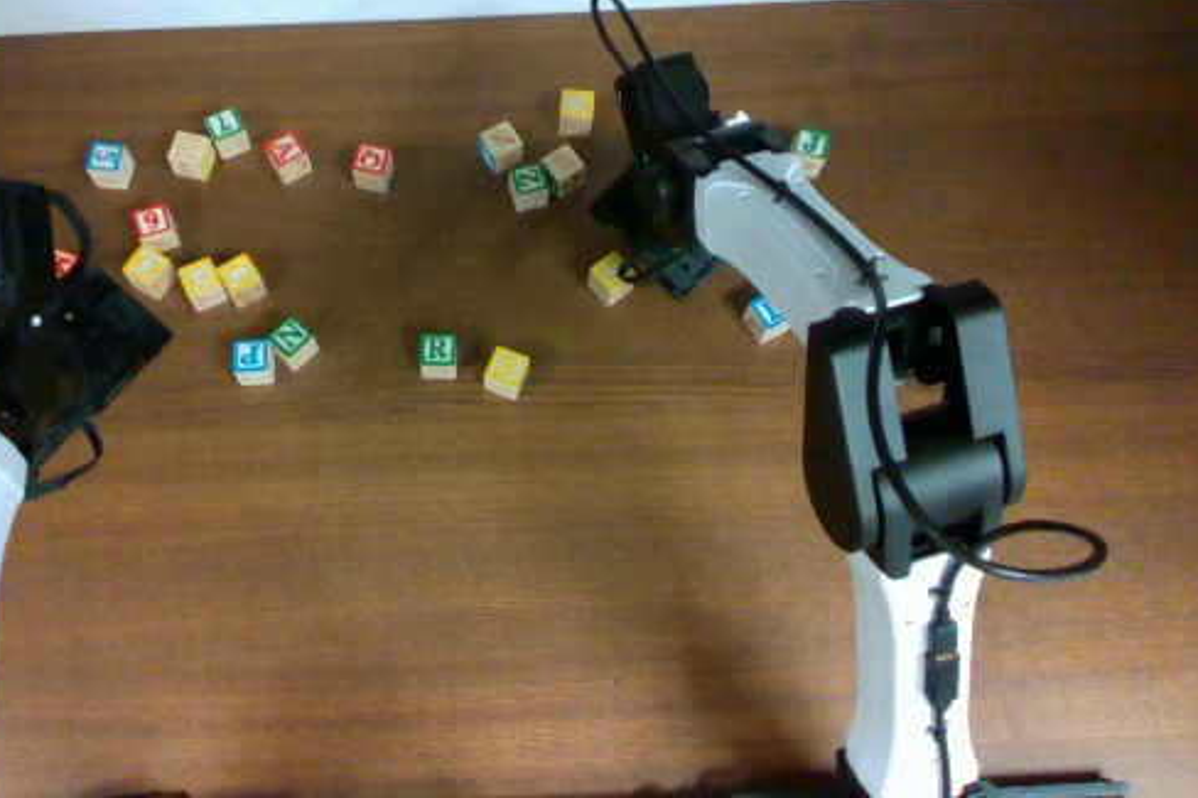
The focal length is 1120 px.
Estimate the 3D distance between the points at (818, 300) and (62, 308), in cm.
43.1
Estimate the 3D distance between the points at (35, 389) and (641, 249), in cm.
52.0
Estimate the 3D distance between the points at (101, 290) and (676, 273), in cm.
44.2
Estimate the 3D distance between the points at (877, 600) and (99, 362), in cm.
46.2
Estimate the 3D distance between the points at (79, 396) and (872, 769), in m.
0.514
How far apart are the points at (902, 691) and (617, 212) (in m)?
0.428
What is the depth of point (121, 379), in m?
0.669
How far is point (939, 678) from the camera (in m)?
0.621
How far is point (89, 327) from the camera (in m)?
0.667
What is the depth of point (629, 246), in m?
0.911
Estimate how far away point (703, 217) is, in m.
0.706
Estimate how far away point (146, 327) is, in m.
0.692
